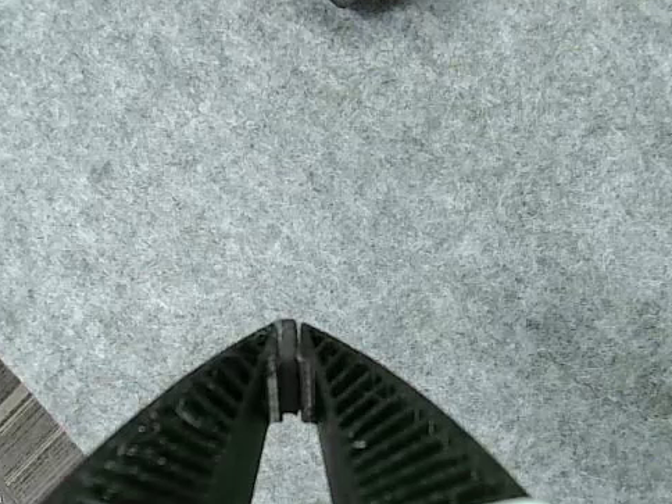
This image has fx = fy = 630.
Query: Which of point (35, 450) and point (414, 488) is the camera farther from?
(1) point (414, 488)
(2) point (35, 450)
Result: (2)
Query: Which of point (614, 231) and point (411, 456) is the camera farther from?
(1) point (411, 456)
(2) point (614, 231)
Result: (2)
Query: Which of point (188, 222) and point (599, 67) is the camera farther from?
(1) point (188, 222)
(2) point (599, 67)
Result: (1)
